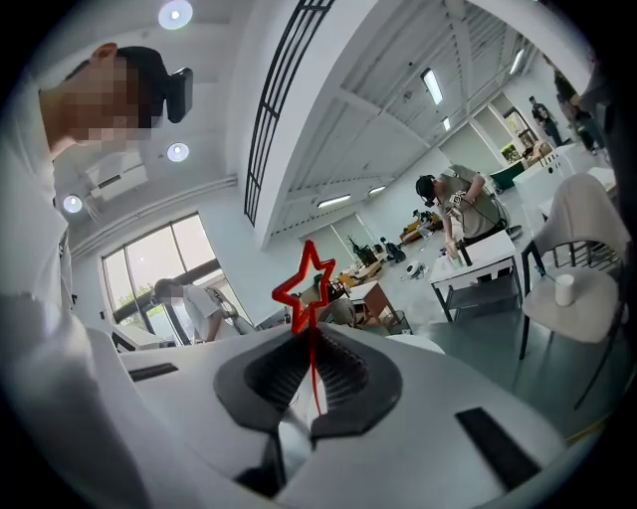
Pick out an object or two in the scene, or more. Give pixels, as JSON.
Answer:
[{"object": "red outline star", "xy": [306, 283]}, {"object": "small white cup", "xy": [564, 289]}]

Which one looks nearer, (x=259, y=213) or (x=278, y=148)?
(x=278, y=148)

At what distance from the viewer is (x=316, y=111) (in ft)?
3.922

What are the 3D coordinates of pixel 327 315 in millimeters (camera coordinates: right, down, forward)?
(118, 736, 1642)

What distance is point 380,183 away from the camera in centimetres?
520.5

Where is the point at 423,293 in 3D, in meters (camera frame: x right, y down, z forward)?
(1.853, 0.740, 2.264)

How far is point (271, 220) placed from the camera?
2981 mm

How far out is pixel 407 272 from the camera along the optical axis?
3.174 meters

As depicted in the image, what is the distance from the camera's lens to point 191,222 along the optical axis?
3773 millimetres

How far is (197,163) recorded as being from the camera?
109.91 inches

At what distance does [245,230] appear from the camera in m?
4.269

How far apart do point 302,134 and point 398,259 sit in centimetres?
453.5

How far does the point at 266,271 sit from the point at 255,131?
3.447 metres

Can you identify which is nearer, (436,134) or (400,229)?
(436,134)

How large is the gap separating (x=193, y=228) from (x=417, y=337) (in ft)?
17.738

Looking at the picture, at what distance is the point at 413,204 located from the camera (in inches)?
204.27

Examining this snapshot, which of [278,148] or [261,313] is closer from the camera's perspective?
[278,148]

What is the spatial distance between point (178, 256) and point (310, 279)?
4051mm
